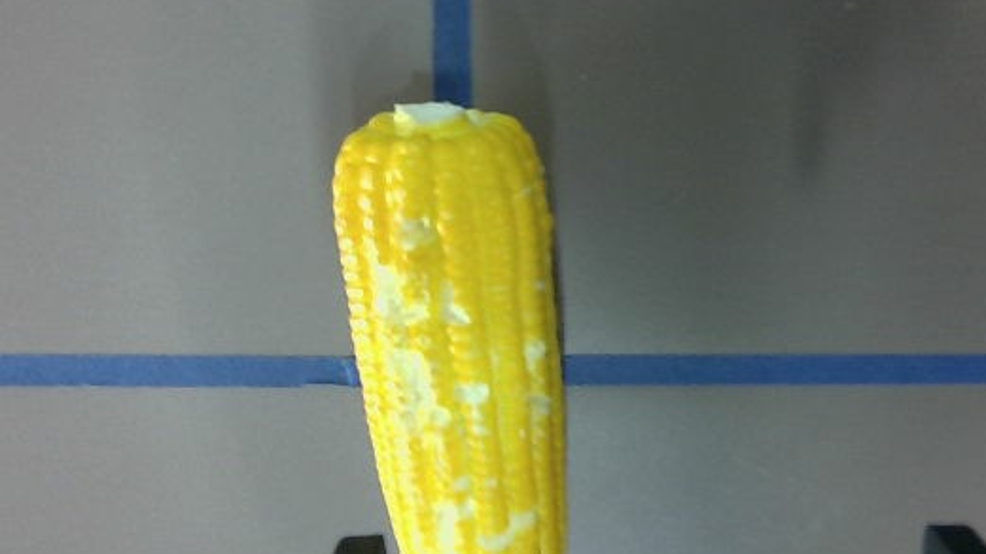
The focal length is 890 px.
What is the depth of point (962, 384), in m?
0.29
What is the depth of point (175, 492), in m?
0.29
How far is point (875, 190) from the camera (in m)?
0.27
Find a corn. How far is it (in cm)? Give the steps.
Position in the image: (457, 422)
Edges: (363, 403), (563, 388)
Size in the image = √((563 - 363)² + (403 - 388)²) = 201 px
Actual size ≈ 5.2 cm
Depth = focal length · actual size / size in the image = 890 · 5.2 / 201 = 23.0 cm
